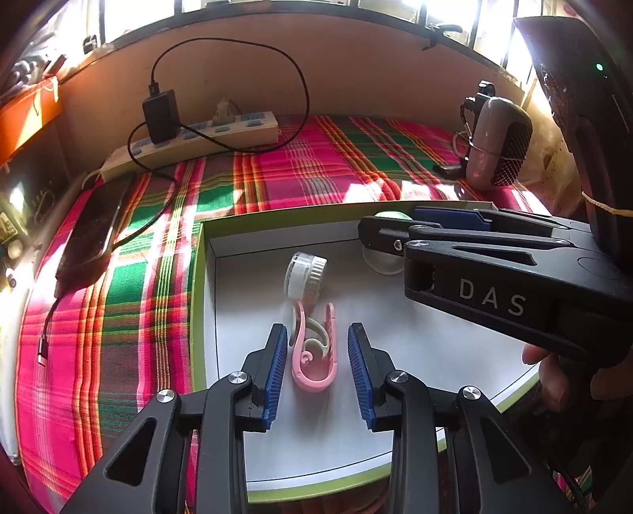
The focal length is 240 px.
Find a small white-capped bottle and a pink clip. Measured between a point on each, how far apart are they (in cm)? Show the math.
Small white-capped bottle: at (305, 272), depth ≈ 12.7 cm
Pink clip: at (314, 348), depth ≈ 11.4 cm
Offset across the image ≈ 3.7 cm
Depth offset = 12.7 − 11.4 = 1.3 cm
Total distance = √(offset across the image² + depth offset²) = √(3.7² + 1.3²) = 3.9 cm
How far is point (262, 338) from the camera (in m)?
0.130
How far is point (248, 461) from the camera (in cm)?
8.9
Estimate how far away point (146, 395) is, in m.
0.101
